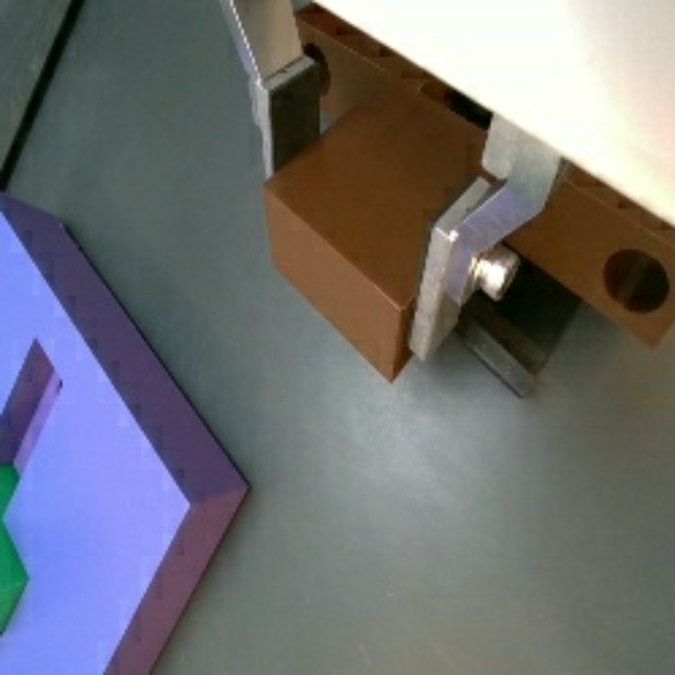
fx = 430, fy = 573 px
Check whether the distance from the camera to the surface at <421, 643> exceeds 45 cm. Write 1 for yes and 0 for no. 0
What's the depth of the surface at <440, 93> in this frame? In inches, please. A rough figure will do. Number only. 8
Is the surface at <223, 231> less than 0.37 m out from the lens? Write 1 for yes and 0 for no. 1
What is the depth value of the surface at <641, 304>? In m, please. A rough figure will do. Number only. 0.16
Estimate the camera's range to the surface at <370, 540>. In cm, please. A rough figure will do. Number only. 22
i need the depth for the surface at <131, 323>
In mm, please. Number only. 279
